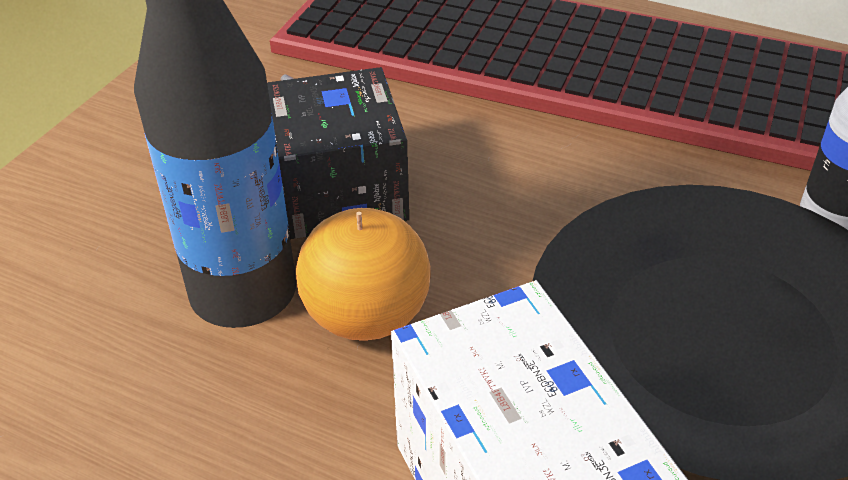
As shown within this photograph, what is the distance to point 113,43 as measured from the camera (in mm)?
2121

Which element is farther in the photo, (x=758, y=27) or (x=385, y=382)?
(x=758, y=27)

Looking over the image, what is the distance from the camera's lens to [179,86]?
0.416 m

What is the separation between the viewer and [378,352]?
0.504 meters

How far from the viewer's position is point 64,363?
50.1cm

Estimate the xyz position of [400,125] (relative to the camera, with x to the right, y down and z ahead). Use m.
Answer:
(-0.013, -0.064, 0.543)

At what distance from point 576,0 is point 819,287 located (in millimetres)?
334

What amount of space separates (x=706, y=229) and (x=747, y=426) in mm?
132

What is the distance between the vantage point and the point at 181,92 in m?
0.417

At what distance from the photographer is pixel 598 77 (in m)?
0.659

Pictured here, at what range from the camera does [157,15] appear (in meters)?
0.405

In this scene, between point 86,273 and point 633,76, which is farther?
point 633,76

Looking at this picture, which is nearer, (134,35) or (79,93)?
(79,93)

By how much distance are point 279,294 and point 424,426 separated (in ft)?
0.486

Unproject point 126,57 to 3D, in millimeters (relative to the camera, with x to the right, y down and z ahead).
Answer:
(-641, -393, 2080)

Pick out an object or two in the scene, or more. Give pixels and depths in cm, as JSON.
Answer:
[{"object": "plate", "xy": [716, 324], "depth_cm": 51.0}]

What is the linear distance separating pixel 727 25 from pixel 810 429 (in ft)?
1.236

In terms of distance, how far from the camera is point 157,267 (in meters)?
0.551
